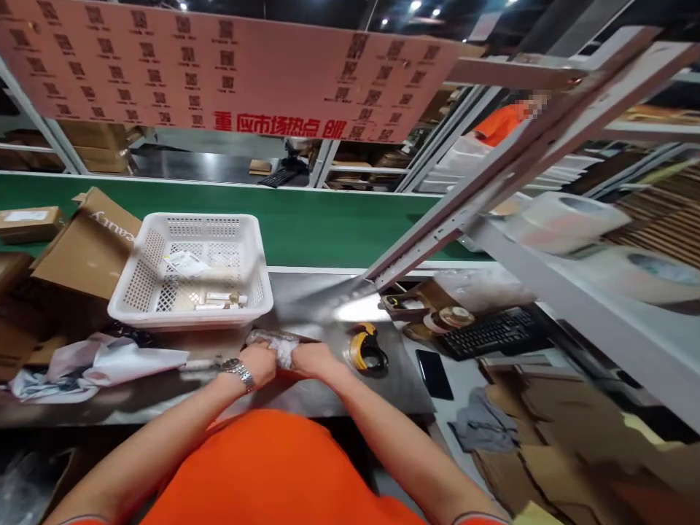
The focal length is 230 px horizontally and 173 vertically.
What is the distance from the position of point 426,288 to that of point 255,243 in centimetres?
73.0

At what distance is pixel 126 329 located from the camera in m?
0.38

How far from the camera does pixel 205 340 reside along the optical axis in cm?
74.3

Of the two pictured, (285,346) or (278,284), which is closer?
(285,346)

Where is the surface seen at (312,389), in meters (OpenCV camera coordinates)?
(-0.100, 0.448, 0.627)

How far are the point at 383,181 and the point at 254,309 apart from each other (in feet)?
5.53

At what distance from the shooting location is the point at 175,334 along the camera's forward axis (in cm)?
66.4

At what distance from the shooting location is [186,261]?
543 millimetres

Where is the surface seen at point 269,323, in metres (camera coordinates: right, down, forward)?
(-0.253, 0.264, 0.715)

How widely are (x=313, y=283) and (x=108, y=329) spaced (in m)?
0.67

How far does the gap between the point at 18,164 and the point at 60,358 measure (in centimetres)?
185.0

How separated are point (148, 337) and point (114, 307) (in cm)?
17.0

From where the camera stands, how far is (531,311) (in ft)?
4.59

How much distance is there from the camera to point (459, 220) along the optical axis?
0.73m

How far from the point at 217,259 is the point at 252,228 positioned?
0.17 meters

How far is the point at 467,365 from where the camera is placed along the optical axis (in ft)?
3.29

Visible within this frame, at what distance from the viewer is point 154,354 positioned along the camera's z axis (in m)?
0.40

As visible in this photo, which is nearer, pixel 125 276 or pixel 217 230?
pixel 125 276

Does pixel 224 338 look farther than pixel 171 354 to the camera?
Yes

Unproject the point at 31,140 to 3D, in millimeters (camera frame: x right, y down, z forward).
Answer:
(-1760, -950, 746)

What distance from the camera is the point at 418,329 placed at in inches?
39.01
